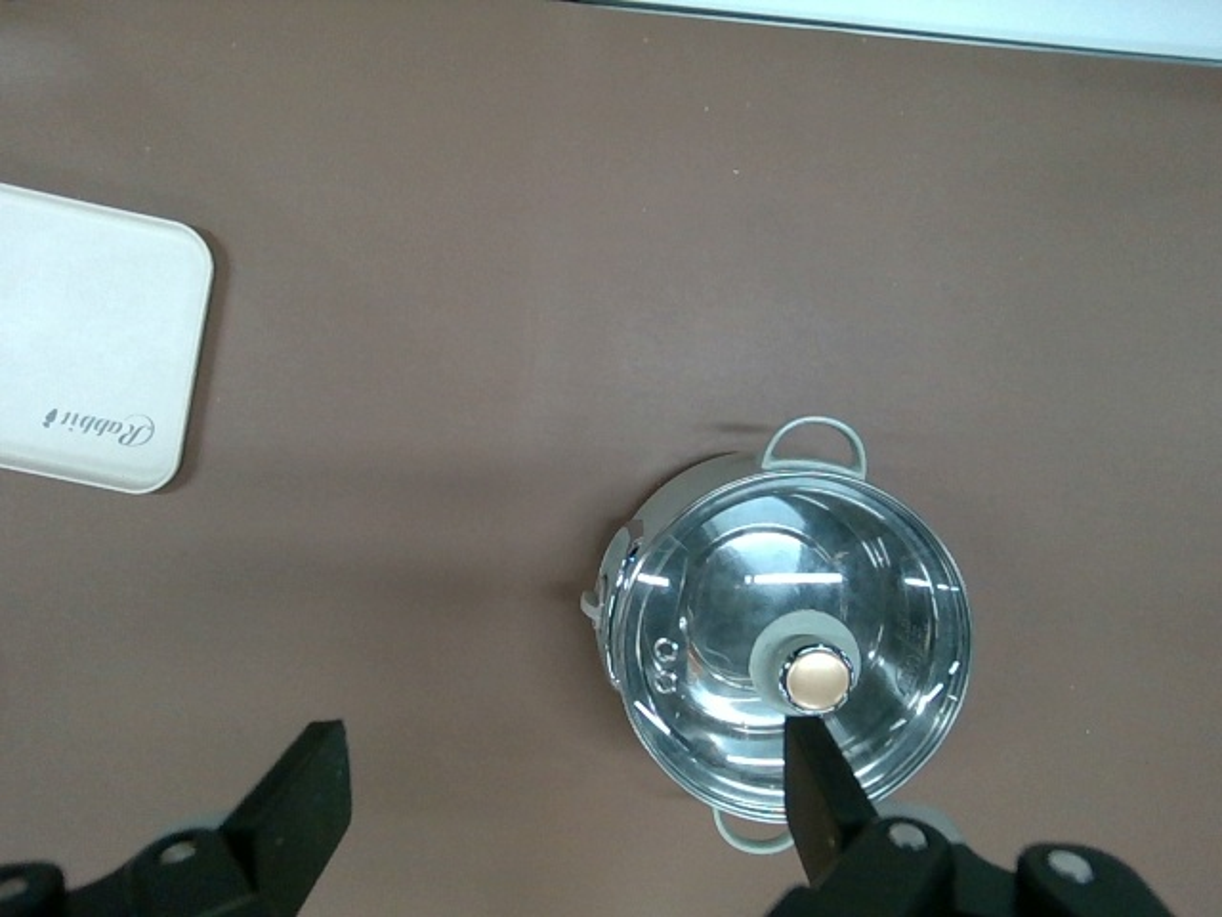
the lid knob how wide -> About 3.9 centimeters, judging by the image.
